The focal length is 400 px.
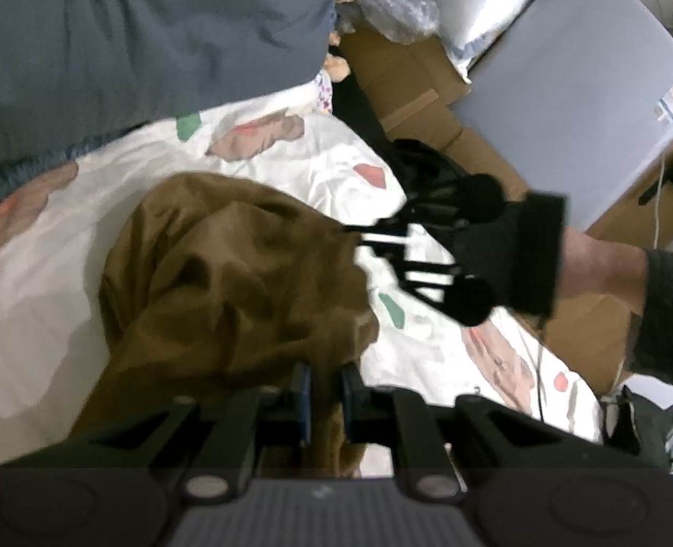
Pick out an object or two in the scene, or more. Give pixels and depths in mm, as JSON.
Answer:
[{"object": "grey-blue duvet", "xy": [114, 10], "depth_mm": 246}, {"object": "white sheet", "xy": [34, 355], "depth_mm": 216}]

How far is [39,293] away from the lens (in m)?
0.24

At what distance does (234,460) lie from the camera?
6.7cm

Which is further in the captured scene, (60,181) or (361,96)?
(361,96)

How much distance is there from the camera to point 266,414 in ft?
0.31

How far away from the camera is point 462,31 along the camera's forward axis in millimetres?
672

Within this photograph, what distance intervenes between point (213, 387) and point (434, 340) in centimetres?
39.5

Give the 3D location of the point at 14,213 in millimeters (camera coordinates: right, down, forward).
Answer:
(-288, -55, 263)

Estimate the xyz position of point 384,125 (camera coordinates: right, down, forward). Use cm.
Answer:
(11.2, -34.2, 86.4)

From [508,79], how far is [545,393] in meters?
0.68

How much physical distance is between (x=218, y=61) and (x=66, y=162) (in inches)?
8.51

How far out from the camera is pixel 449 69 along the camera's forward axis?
29.40 inches

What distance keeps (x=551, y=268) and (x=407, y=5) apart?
0.66m

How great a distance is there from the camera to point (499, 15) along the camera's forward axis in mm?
655

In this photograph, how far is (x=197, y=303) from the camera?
0.799ft

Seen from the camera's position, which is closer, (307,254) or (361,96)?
(307,254)

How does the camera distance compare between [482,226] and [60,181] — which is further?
[60,181]

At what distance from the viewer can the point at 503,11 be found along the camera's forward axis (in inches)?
25.61
